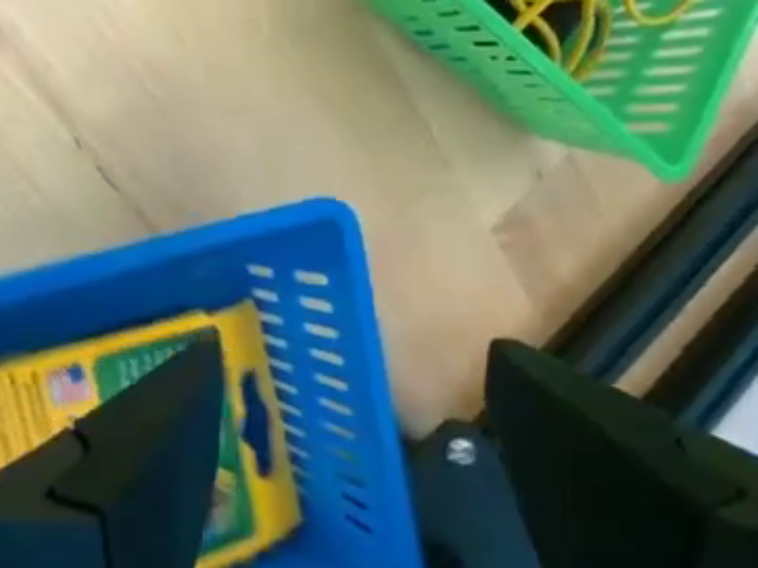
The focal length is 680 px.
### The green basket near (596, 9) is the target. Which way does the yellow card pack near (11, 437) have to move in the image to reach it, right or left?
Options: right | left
right

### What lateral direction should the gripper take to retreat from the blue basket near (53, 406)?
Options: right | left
right

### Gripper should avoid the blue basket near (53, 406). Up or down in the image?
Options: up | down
up

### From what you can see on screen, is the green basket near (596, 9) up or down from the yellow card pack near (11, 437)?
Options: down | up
up

